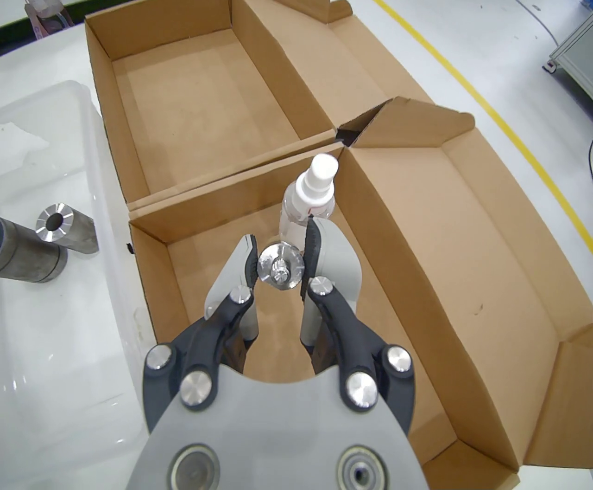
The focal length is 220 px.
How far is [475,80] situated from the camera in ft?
4.436

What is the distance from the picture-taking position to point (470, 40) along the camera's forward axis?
153.5 cm

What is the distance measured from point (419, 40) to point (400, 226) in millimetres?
1983

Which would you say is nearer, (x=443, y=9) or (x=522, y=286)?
(x=522, y=286)

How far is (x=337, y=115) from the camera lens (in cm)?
23.6

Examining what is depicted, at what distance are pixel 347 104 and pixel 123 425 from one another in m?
0.410

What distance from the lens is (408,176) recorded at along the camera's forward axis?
0.241 m

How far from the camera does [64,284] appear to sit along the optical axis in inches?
8.93

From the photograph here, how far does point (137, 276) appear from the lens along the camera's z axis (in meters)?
0.167

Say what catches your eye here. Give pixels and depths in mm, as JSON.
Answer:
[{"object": "upright spray bottle", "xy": [312, 192], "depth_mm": 139}]

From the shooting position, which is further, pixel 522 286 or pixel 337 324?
pixel 522 286

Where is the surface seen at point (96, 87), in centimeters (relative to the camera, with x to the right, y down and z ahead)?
(-20.9, -16.1, 22.4)

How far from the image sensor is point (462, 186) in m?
0.296

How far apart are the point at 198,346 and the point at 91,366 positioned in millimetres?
238

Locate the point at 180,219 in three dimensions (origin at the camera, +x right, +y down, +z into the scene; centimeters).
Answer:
(-10.5, -1.6, 21.3)

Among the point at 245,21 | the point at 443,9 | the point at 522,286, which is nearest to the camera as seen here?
the point at 522,286

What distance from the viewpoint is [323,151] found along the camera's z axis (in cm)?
21.5

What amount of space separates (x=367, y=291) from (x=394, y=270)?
1.59 inches
